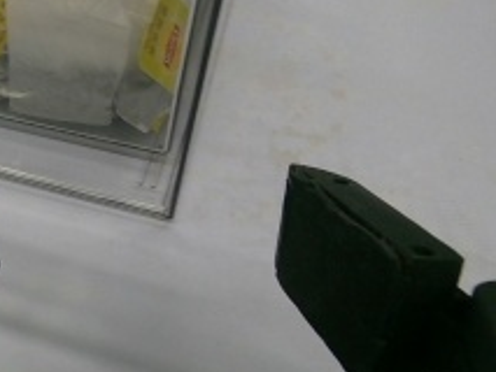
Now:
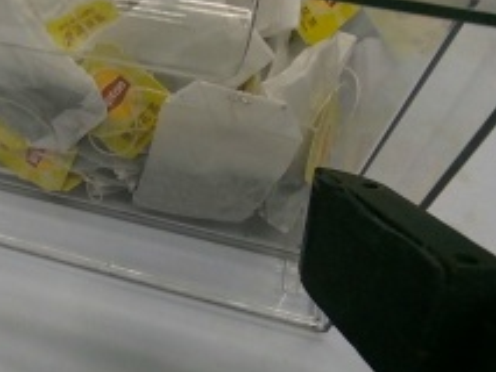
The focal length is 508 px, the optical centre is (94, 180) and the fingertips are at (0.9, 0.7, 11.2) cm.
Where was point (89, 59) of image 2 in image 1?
out of view
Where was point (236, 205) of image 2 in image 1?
[91, 102]
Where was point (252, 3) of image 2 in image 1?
out of view
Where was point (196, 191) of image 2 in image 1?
[55, 89]
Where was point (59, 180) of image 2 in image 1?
out of view
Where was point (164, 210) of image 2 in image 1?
[36, 114]
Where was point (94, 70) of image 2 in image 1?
out of view
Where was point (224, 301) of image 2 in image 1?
[87, 194]
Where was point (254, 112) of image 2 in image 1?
[83, 0]
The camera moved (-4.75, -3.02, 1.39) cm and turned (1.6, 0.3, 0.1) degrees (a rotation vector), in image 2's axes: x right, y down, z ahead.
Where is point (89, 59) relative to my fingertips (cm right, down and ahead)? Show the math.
Same point in image 1: out of view, so can't triangulate
Depth by eye ≈ 14.2 cm
Right of the camera = (x − centre x) × depth ÷ focal length = (89 − 94) × 14.2 ÷ 508 = -0.1 cm
Down from the camera = (y − centre y) × depth ÷ focal length = (59 − 180) × 14.2 ÷ 508 = -3.4 cm
Offset = (right, down, depth) − fingertips = (-0.1, -3.4, 14.2) − (0.9, 0.7, 11.2) = (-1.0, -4.1, 3.0) cm
Between the fingers? no
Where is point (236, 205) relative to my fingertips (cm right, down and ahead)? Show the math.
Same point in image 1: (91, 102)
Lens distortion: small
With the camera's turn undone = (91, 102) rotated by (-1.6, -0.3, -0.1) degrees = (88, 116)
Shift in x = 88 − 236 = -148 px
Pixels from centre = 88 − 94 = -6 px
Depth = (focal length × move right − pixels from centre × move ahead) ÷ shift = (508 × (-4.75) − (-6) × 1.39) ÷ (-148) = (-2413 − (-8.34)) ÷ (-148) = -2404.66 ÷ (-148) = 16.2 cm
Right of the camera = (x − centre x) × depth ÷ focal length = (236 − 94) × 16.2 ÷ 508 = 4.5 cm
Down from the camera = (y − centre y) × depth ÷ focal length = (205 − 180) × 16.2 ÷ 508 = 0.8 cm
Offset = (right, down, depth) − fingertips = (4.5, 0.8, 16.2) − (0.9, 0.7, 11.2) = (3.6, 0.1, 5.0) cm
Between the fingers? no
